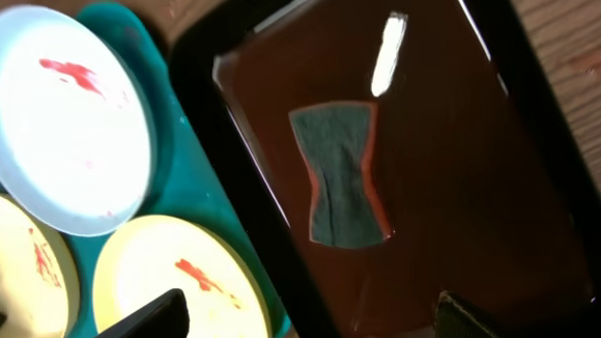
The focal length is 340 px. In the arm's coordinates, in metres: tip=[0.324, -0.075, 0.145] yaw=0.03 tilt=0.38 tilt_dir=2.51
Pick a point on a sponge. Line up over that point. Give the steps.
Sponge: pixel (342, 177)
Where the gripper would land: (370, 203)
Error right in the image ≈ -0.017 m
Error up in the image ≈ 0.017 m
Image right, in the arm's axes = (cos(yaw), sin(yaw)) = (cos(0.03), sin(0.03)) = (1.000, 0.030)
Image up, in the arm's axes = (-sin(yaw), cos(yaw)) = (-0.030, 1.000)
Move = error right × image right + error up × image up = -0.017 × (1.000, 0.030) + 0.017 × (-0.030, 1.000) = (-0.018, 0.016) m
Target = tip + move = (0.324, -0.075) + (-0.018, 0.016) = (0.306, -0.059) m
Distance to move = √((-0.018)² + 0.016²) = 0.024 m
Already lined up (within 0.02 m)? 0.024 ≥ 0.02, so no
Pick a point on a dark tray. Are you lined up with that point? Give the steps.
Dark tray: pixel (479, 156)
Where the gripper would land: (370, 203)
Error right in the image ≈ 0.063 m
Error up in the image ≈ 0.030 m
Image right, in the arm's axes = (cos(yaw), sin(yaw)) = (cos(0.03), sin(0.03)) = (1.000, 0.030)
Image up, in the arm's axes = (-sin(yaw), cos(yaw)) = (-0.030, 1.000)
Move = error right × image right + error up × image up = 0.063 × (1.000, 0.030) + 0.030 × (-0.030, 1.000) = (0.062, 0.032) m
Target = tip + move = (0.324, -0.075) + (0.062, 0.032) = (0.386, -0.043) m
Distance to move = √(0.062² + 0.032²) = 0.070 m
Lined up (within 0.02 m)? 0.070 ≥ 0.02, so no
